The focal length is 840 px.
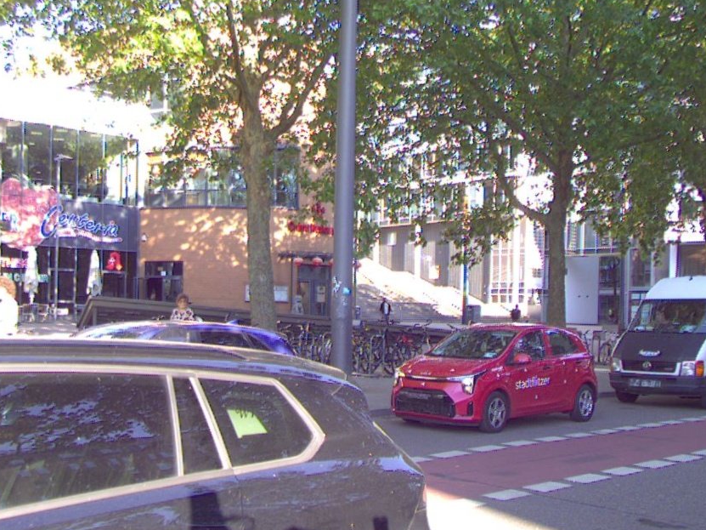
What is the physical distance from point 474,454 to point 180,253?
121 feet

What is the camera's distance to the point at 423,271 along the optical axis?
267 feet

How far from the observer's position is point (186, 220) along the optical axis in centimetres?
4491

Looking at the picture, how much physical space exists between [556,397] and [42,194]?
3512 cm

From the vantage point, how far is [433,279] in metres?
80.3

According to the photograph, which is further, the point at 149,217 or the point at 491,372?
the point at 149,217

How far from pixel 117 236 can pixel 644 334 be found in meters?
33.6

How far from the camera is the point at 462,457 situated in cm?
918

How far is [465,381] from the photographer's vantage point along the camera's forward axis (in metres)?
11.5

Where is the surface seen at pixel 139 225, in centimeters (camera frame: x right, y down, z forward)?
(-1181, -210, 4572)

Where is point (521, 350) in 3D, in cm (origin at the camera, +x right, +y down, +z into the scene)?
(235, 116, 1220)

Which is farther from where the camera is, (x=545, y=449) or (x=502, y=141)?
(x=502, y=141)

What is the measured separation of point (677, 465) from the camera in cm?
922

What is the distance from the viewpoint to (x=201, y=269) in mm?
44685

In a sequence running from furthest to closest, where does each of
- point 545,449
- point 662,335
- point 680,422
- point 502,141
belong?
point 502,141
point 662,335
point 680,422
point 545,449

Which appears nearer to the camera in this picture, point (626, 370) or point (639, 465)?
point (639, 465)

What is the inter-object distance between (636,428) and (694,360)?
4245mm

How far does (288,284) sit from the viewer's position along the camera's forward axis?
148 ft

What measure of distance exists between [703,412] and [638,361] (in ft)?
6.43

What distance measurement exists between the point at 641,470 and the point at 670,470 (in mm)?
290

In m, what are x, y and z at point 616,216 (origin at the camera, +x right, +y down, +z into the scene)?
(10.79, -1.88, 36.58)

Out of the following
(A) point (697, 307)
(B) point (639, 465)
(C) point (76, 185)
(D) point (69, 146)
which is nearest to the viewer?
(B) point (639, 465)

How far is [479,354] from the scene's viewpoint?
477 inches
